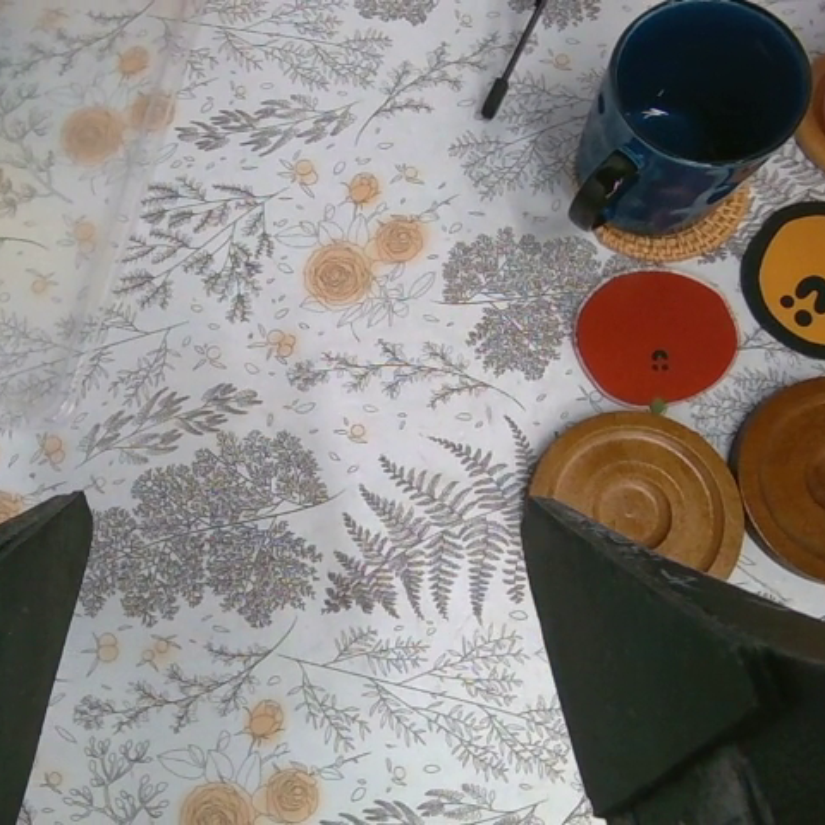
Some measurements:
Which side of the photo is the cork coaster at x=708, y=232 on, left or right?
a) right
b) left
a) right
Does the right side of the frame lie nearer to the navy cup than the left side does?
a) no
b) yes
b) yes
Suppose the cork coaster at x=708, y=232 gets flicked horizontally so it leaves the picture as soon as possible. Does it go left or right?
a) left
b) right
b) right
